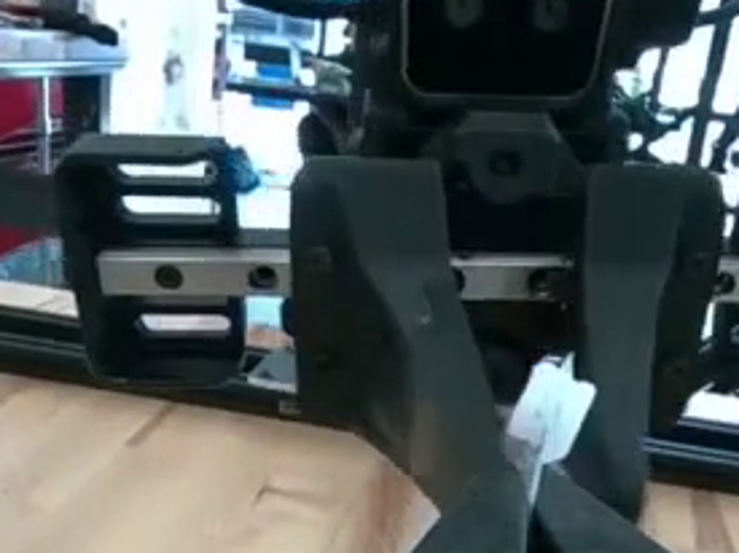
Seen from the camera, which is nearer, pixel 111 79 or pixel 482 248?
pixel 482 248

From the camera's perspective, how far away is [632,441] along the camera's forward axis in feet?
0.460

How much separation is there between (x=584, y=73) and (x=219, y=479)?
357 millimetres

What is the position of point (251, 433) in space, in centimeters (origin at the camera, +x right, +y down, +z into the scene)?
(-7.2, 9.9, 54.3)

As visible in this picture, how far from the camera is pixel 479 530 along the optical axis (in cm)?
8.2

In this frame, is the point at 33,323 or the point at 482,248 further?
the point at 33,323

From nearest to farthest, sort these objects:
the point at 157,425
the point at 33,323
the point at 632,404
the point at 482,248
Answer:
the point at 632,404 < the point at 482,248 < the point at 157,425 < the point at 33,323

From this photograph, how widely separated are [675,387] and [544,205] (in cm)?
4.8

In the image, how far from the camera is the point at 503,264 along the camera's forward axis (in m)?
0.184

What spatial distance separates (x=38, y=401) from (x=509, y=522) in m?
0.530

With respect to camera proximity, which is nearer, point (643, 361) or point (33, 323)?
point (643, 361)

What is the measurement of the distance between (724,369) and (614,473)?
7.7 cm

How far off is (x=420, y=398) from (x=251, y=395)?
443mm

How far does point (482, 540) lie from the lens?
79mm

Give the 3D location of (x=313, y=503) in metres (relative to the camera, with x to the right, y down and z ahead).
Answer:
(-0.030, 0.124, 0.468)

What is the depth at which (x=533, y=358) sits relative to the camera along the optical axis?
0.638 feet

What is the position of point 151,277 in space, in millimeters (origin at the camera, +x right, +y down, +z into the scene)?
(-47, 1, 195)

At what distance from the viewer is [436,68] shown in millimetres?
195

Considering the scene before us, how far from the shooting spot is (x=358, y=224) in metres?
0.167

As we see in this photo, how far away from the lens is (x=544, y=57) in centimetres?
19.2

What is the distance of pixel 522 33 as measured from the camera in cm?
18.9

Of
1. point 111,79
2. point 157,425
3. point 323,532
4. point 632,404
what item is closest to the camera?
point 632,404
